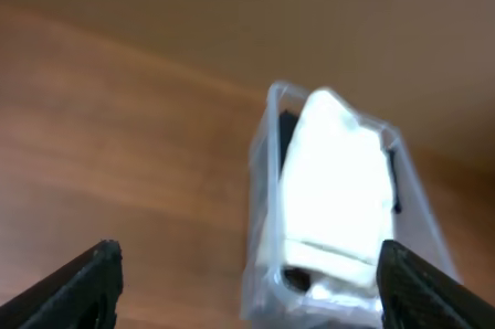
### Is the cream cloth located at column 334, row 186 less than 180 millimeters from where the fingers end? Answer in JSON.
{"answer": false}

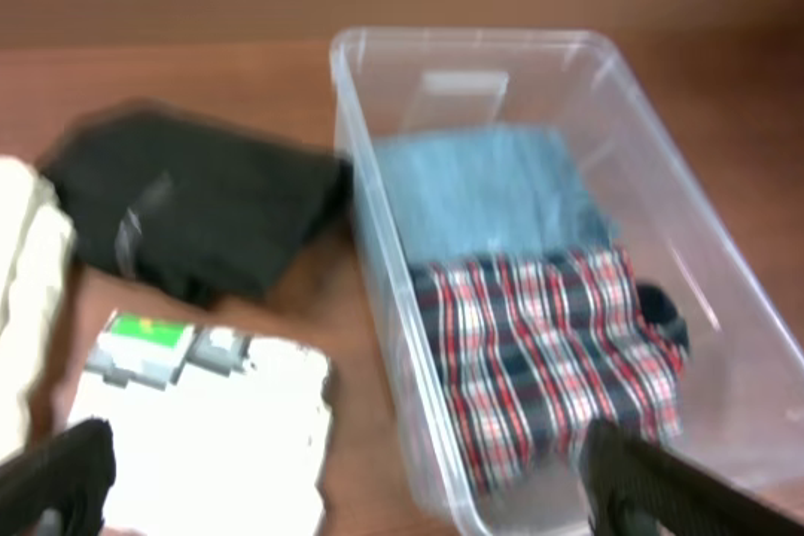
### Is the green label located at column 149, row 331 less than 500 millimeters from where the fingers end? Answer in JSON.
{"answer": true}

